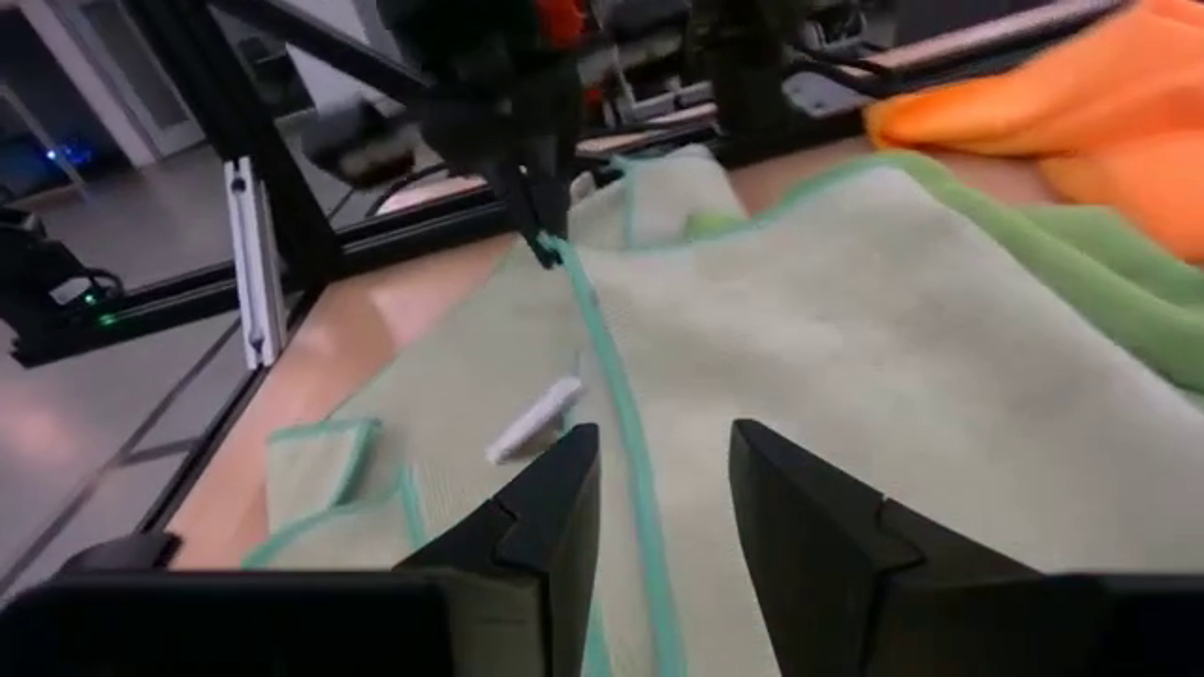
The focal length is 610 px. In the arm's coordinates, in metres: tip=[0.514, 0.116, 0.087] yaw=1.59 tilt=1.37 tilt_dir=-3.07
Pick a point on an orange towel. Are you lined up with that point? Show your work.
Orange towel: at (1097, 110)
Where the gripper would land if it went straight down: below the image
Gap right in the image ≈ 0.228 m
Gap up in the image ≈ 0.231 m
Image right, in the arm's axes = (cos(yaw), sin(yaw)) = (cos(1.59), sin(1.59)) = (-0.019, 1.000)
Image up, in the arm's axes = (-sin(yaw), cos(yaw)) = (-1.000, -0.019)
Move = gap right × image right + gap up × image up = 0.228 × (-0.019, 1.000) + 0.231 × (-1.000, -0.019) = (-0.235, 0.224) m
Goal = tip + move = (0.514, 0.116) + (-0.235, 0.224) = (0.279, 0.340) m
Distance to move = √((-0.235)² + 0.224²) = 0.325 m
Lined up (within 0.02 m)? 0.325 ≥ 0.02, so no
